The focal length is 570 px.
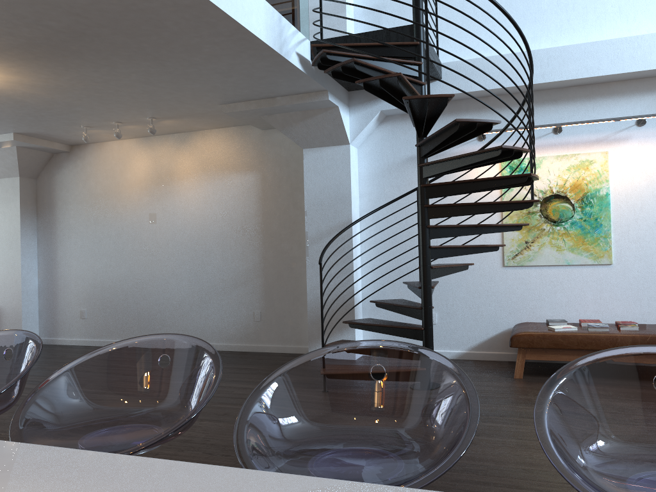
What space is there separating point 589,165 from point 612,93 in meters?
0.79

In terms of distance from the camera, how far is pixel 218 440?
3861 mm

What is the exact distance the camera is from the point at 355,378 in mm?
1436

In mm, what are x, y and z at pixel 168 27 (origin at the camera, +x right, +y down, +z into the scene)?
(-1205, -1650, 4284)

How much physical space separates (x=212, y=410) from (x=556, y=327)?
3358 mm

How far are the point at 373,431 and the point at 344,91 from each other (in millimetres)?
5674

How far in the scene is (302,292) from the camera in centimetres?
723

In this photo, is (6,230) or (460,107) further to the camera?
(6,230)

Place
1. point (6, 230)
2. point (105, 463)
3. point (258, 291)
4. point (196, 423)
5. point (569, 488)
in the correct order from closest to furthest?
point (105, 463) → point (569, 488) → point (196, 423) → point (258, 291) → point (6, 230)

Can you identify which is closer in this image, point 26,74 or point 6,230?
point 26,74

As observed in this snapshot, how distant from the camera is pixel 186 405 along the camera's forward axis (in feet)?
5.18

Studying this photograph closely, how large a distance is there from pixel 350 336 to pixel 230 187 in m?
2.58

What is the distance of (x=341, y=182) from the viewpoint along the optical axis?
22.1 ft

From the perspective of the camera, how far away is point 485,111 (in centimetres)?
647

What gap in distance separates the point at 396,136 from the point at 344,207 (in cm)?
107

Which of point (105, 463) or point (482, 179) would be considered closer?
point (105, 463)

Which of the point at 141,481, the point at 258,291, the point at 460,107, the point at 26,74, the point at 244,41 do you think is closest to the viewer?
the point at 141,481

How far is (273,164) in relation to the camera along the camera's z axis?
24.2ft

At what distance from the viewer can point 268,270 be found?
7.40m

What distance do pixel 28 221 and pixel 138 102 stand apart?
361 cm

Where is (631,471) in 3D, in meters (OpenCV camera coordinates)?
(0.60, 0.45, 1.13)

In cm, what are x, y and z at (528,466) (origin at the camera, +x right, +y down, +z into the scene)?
(115, 126, 324)

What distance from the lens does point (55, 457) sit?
110cm
